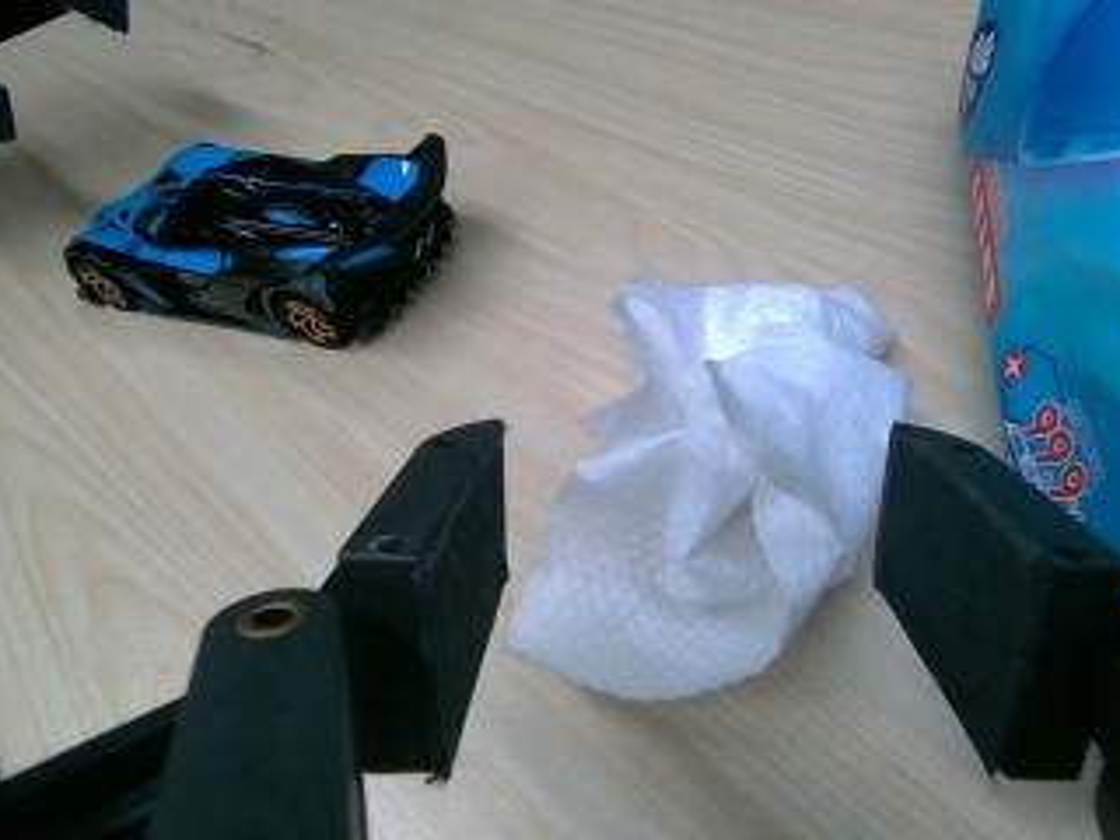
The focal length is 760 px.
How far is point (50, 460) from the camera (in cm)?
22.3
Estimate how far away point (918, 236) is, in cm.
22.5
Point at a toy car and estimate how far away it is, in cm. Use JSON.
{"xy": [281, 246], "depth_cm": 22.8}
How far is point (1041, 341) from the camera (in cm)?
14.7
